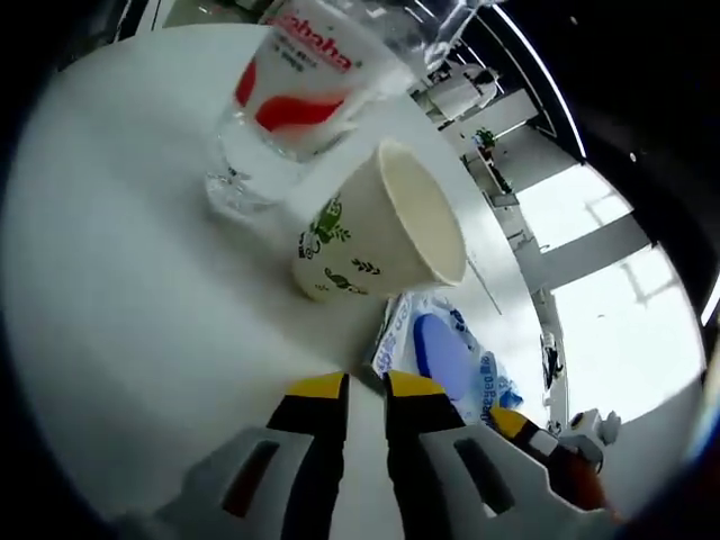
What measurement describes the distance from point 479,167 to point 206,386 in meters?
4.385

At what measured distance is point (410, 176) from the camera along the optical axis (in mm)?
118

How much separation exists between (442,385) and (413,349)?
4.5 centimetres

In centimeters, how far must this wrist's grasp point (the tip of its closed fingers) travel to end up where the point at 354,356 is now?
2.3

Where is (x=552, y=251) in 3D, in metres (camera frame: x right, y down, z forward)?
(2.428, -0.220, 2.397)

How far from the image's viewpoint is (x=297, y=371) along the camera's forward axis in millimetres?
114

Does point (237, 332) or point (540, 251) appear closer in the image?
point (237, 332)

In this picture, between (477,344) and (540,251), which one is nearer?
(477,344)

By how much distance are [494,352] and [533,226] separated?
11.724ft

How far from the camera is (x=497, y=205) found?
2.560 metres

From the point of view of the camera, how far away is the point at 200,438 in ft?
0.211

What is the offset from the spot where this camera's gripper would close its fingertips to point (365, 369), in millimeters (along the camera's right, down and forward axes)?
(1, 16, 23)

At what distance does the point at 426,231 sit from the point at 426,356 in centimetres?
10.8

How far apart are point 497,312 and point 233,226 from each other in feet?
1.551

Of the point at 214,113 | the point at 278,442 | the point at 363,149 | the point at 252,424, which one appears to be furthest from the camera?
the point at 363,149

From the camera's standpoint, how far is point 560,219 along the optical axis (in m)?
2.594

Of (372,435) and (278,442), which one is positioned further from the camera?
(372,435)

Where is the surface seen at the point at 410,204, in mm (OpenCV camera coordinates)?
(23, -34, 121)

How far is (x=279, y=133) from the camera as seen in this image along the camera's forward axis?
0.228 feet

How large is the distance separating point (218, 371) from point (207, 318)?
25 millimetres

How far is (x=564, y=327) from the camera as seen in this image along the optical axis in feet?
6.043

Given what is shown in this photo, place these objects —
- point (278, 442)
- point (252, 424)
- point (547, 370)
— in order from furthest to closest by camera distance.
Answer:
point (547, 370)
point (252, 424)
point (278, 442)

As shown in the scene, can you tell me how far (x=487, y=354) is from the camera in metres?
0.258

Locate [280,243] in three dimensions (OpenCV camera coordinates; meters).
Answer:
(-0.052, -0.015, 0.136)

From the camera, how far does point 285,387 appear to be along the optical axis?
0.106 metres

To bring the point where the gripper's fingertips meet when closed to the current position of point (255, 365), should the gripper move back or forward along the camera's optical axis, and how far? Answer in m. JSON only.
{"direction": "back", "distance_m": 0.024}

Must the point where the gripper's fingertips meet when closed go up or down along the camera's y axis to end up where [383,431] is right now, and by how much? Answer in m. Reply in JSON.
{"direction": "down", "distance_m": 0.063}
